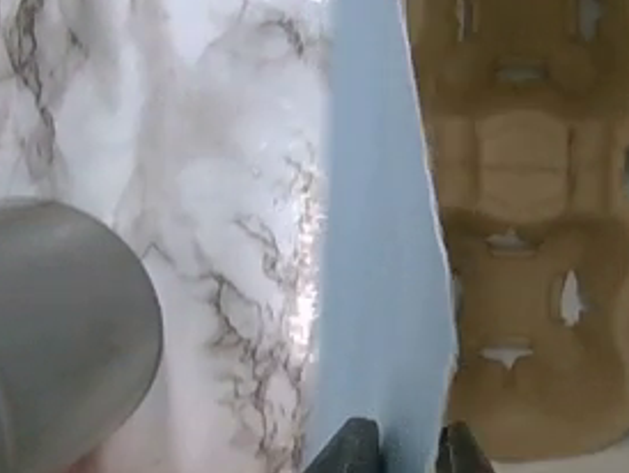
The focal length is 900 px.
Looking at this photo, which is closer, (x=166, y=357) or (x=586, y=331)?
(x=586, y=331)

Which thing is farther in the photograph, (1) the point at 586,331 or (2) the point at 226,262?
(2) the point at 226,262

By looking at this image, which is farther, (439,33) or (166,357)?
(166,357)

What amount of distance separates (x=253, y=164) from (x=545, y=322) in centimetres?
13.3

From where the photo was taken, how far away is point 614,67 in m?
0.330

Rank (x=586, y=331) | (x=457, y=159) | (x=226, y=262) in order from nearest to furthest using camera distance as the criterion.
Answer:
(x=457, y=159) → (x=586, y=331) → (x=226, y=262)

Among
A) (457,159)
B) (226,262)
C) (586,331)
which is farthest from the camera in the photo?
(226,262)

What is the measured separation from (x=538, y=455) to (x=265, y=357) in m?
0.119

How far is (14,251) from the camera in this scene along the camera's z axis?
0.304m

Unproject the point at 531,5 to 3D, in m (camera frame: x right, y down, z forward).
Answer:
(0.082, -0.087, 0.341)

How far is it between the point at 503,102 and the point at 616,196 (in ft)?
0.175

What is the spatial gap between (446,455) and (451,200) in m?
0.211

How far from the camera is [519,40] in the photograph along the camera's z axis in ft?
1.126

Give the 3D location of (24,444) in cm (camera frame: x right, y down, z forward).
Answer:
(-8.0, 5.8, 25.9)

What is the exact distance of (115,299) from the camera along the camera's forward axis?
1.136 feet

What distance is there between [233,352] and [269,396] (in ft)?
0.078

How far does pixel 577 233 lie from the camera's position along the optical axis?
0.341 metres

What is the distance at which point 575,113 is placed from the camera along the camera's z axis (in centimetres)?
31.7

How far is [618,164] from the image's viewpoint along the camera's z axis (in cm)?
31.4

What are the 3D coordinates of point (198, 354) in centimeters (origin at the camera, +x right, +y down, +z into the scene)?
(-4.7, 4.9, 38.1)

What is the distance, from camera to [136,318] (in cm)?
35.9

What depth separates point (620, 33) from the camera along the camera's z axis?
32.7 cm

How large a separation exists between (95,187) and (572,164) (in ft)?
0.622
